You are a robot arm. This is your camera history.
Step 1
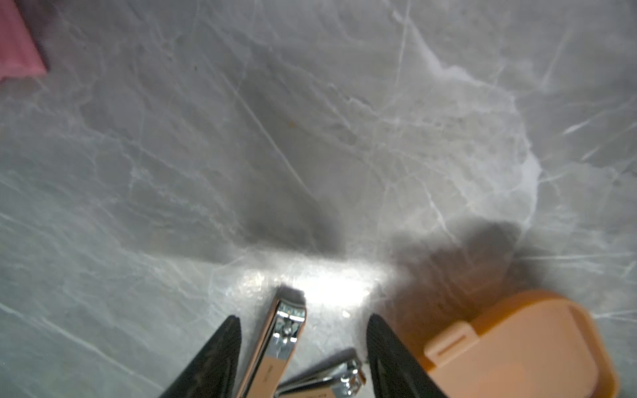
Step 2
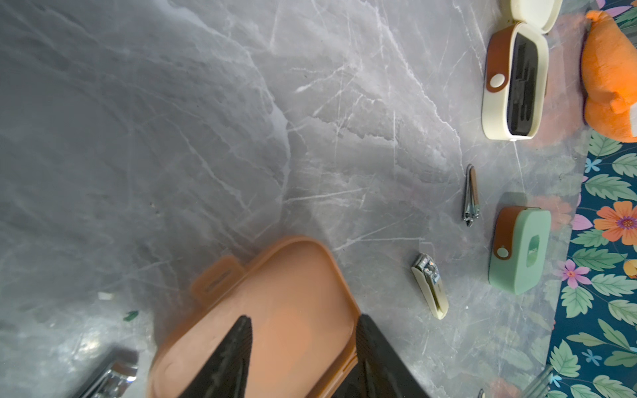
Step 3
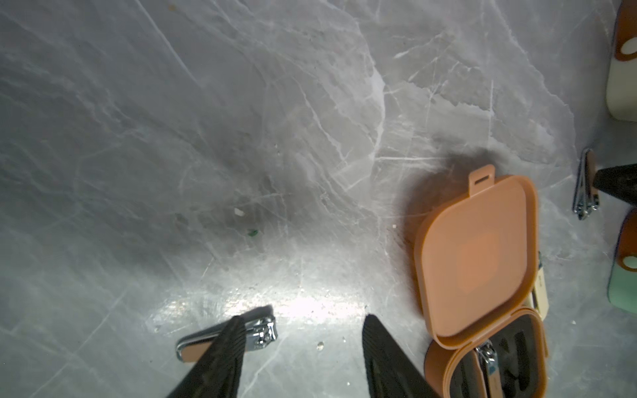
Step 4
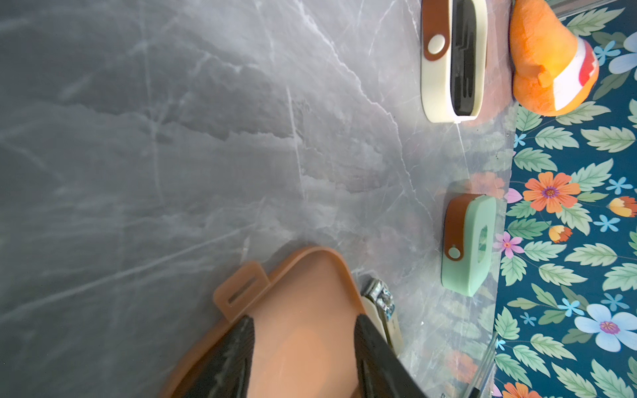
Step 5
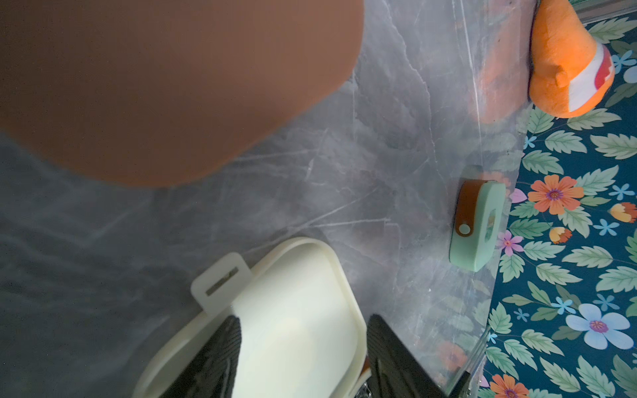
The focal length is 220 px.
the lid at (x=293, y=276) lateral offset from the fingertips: left 0.8 centimeters
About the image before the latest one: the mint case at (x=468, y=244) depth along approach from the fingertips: 13.2 centimeters
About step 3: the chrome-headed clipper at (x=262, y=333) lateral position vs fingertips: left 2.9 centimeters
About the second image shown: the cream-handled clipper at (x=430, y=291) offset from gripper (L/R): right 11.8 centimeters
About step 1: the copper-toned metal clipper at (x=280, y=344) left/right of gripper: left
